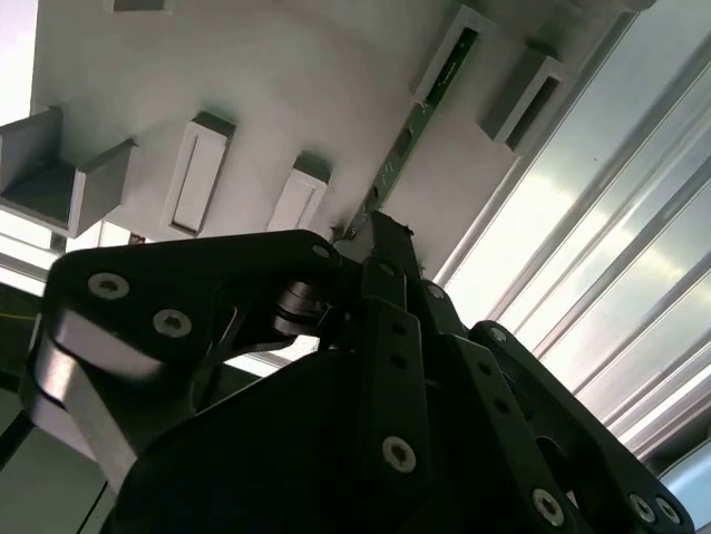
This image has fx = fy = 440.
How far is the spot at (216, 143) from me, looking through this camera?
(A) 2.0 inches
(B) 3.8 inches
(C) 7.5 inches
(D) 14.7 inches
(C)

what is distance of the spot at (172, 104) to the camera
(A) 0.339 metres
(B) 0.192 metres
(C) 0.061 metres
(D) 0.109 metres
(B)

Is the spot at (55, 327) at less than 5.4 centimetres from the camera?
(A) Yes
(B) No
(B)

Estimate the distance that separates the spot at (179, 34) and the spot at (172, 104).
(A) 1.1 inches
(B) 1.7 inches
(A)

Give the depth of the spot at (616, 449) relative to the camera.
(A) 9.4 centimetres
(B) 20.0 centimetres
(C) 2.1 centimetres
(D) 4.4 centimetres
(A)

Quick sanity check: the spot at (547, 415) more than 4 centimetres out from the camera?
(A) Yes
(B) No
(A)

